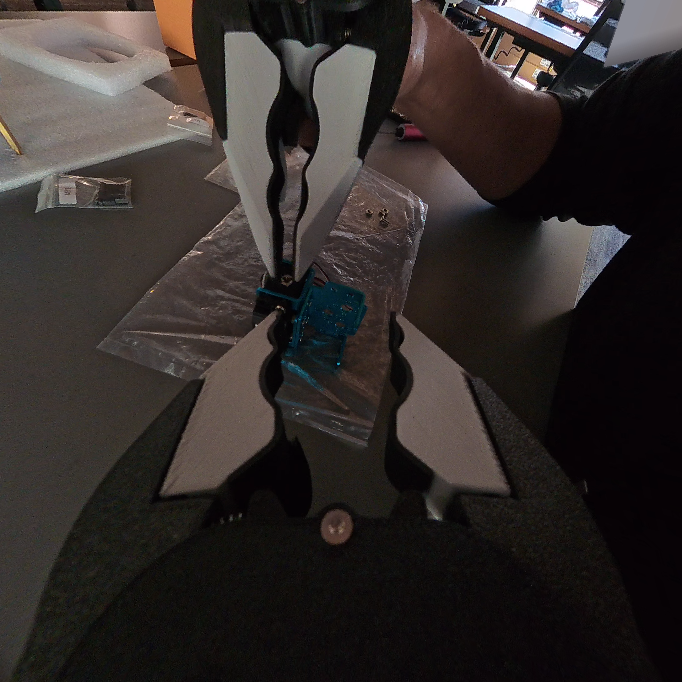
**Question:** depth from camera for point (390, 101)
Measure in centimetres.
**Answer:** 12.5 cm from the camera.

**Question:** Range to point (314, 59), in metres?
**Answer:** The depth is 0.137 m.

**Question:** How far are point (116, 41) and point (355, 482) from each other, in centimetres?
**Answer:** My estimate is 55.5 cm.

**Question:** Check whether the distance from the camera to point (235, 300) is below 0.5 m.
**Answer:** yes

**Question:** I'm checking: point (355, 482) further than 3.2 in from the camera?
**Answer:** yes

